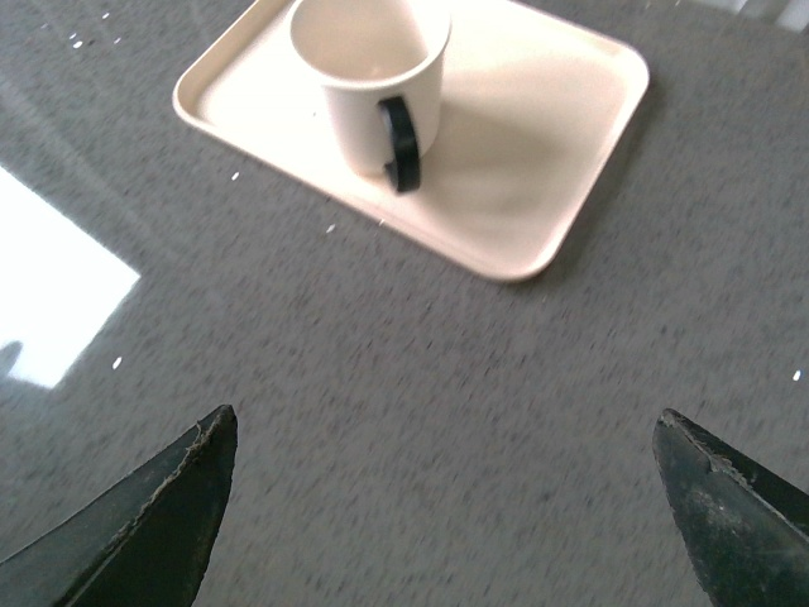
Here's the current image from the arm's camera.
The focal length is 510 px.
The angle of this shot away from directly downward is 23°.
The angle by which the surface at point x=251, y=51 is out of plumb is 88°.
